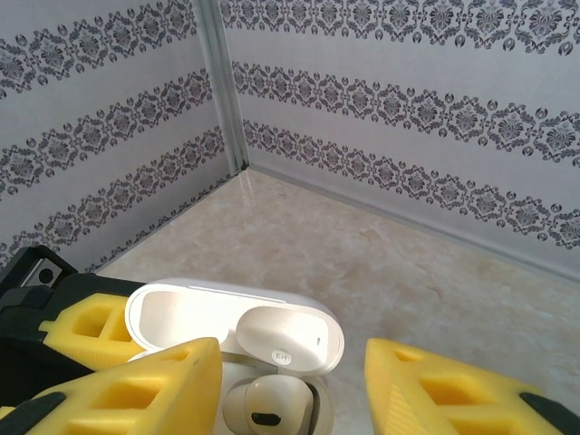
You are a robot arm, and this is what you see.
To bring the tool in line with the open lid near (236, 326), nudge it left.
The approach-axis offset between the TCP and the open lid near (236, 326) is 0.6 centimeters.
